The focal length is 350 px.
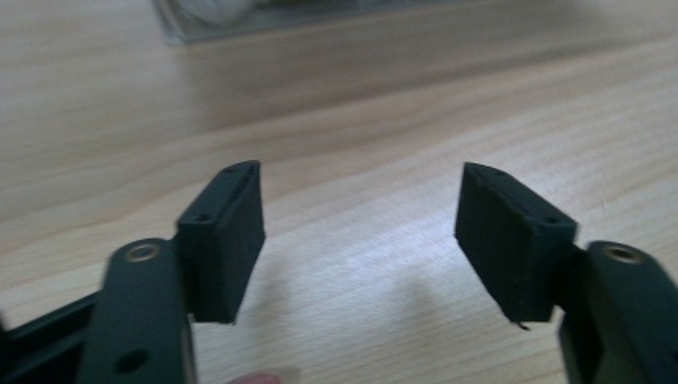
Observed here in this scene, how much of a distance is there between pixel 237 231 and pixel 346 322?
5.5 centimetres

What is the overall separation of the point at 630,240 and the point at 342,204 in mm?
113

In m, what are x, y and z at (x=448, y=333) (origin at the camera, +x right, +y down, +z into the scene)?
(0.036, 0.047, 0.115)

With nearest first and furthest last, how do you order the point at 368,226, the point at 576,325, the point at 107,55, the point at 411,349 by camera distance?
the point at 576,325
the point at 411,349
the point at 368,226
the point at 107,55

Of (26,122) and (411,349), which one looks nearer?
(411,349)

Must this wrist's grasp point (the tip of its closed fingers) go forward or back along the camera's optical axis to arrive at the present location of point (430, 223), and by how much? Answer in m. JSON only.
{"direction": "forward", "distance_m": 0.024}

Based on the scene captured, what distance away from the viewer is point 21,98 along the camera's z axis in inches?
6.40

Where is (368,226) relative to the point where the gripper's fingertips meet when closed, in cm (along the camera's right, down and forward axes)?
(0.2, 1.1, 2.3)

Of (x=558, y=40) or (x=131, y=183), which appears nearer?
(x=131, y=183)

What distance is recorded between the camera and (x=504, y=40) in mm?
196

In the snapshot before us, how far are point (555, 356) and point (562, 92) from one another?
0.13 meters

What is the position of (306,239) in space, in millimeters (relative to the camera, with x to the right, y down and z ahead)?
(-12, 18, 131)

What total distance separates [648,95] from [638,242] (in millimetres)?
92

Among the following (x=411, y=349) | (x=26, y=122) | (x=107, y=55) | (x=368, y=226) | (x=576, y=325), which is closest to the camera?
(x=576, y=325)

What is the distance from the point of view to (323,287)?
0.12 meters

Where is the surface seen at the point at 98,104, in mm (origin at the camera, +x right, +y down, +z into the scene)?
(-113, -41, 162)

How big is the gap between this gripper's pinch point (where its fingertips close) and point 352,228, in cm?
2.5

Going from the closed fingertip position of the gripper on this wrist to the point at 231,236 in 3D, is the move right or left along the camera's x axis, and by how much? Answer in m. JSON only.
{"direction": "left", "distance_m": 0.034}

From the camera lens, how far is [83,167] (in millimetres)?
144

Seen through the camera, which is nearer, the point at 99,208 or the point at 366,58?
the point at 99,208

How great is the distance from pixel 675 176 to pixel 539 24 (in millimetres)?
111

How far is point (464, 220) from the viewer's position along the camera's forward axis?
10.0 cm

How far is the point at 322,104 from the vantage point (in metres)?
0.17

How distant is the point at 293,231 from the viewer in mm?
132

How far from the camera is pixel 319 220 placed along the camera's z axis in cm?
13.5

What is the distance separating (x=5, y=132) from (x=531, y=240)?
0.21 m

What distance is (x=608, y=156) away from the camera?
0.16 m
